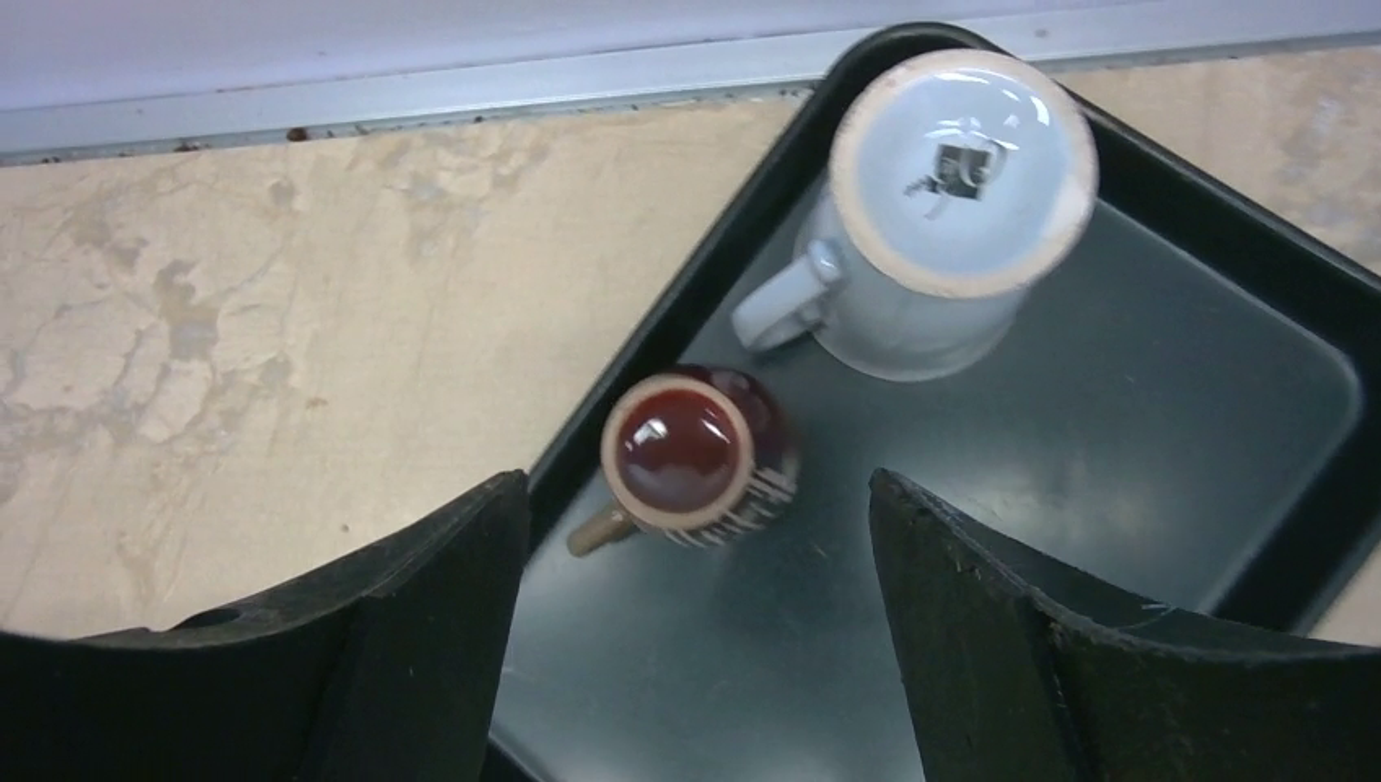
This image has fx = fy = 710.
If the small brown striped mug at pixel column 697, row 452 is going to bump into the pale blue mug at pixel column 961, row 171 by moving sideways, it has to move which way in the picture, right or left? Right.
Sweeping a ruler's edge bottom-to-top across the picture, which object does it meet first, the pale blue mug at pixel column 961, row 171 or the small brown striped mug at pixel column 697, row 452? The small brown striped mug.
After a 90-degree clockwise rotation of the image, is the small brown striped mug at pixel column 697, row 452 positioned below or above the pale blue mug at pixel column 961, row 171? Above.
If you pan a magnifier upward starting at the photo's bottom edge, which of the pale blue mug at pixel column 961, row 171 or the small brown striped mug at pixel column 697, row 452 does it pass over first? The small brown striped mug.
